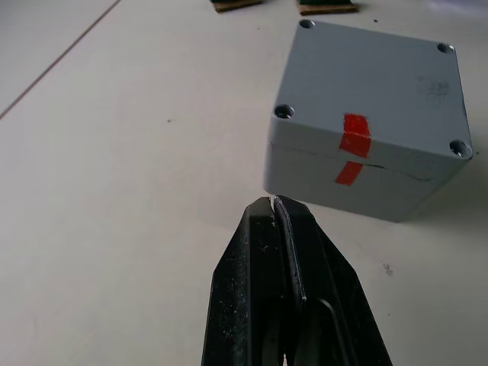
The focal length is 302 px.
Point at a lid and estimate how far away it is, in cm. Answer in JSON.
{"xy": [374, 85], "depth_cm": 12.8}
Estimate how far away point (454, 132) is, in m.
0.117
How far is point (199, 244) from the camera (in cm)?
15.1
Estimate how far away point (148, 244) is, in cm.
15.1
